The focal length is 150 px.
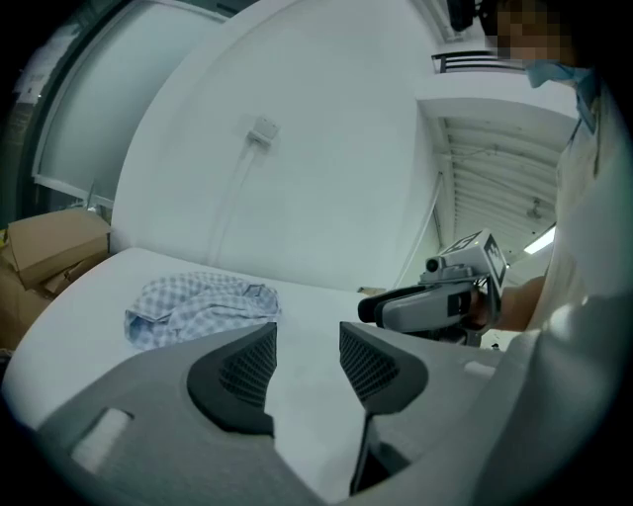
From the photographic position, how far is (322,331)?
388 millimetres

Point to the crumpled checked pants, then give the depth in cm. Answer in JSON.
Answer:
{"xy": [198, 303], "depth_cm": 20.5}

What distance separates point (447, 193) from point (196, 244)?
306.2 centimetres

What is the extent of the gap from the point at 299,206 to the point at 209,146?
391 millimetres

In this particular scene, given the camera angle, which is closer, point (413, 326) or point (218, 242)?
point (413, 326)

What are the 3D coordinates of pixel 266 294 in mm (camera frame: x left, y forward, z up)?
(111, 341, -101)

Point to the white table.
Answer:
[89,286]

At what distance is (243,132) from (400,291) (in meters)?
0.593

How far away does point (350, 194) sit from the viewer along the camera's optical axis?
29.27 inches

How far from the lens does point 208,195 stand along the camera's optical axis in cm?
40.4

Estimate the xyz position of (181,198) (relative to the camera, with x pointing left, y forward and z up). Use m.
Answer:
(0.403, 0.356, 0.165)

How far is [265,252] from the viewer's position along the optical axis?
1.951 feet

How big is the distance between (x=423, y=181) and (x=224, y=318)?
1884mm

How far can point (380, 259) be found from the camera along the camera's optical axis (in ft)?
3.963

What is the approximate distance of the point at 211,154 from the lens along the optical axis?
1.182 ft

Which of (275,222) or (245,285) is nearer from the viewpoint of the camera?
(245,285)

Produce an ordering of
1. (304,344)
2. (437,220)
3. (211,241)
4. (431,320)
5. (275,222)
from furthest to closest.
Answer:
(437,220), (275,222), (211,241), (304,344), (431,320)

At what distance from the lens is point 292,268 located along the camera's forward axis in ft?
2.282

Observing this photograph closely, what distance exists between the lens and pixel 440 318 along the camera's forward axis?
0.263 ft
